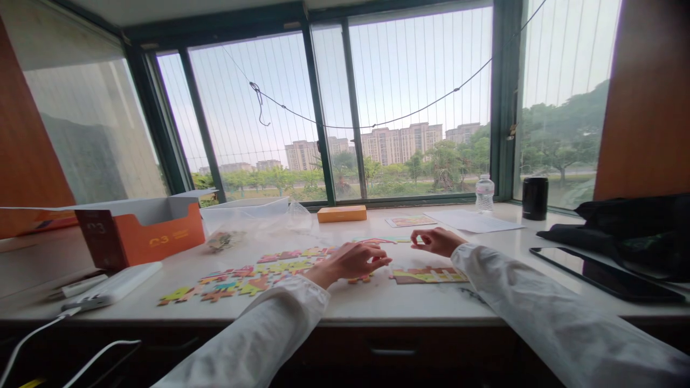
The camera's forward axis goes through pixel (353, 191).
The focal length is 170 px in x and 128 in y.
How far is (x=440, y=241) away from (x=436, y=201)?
0.714 m

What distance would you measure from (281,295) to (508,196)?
1211 mm

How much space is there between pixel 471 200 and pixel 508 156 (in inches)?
14.13

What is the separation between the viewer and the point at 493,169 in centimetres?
95.3

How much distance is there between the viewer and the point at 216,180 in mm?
1098

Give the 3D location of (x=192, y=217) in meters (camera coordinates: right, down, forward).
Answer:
(-0.572, 0.124, 0.606)

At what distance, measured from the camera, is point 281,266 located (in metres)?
0.425

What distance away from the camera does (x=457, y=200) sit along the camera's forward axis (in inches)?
39.28

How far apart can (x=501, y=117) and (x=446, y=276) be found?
1085 millimetres

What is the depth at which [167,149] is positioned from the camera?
3.247ft

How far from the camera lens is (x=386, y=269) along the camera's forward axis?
382mm

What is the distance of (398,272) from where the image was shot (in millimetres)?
363

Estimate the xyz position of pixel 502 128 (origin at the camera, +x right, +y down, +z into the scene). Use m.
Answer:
(0.782, -0.434, 0.898)

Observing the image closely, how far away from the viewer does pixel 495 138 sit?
36.17 inches

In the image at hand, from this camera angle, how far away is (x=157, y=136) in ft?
3.203

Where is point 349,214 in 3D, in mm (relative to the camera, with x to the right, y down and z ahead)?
(-20, 144, 793)

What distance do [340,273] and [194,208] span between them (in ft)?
2.039

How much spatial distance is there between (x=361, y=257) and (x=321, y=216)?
1.548ft
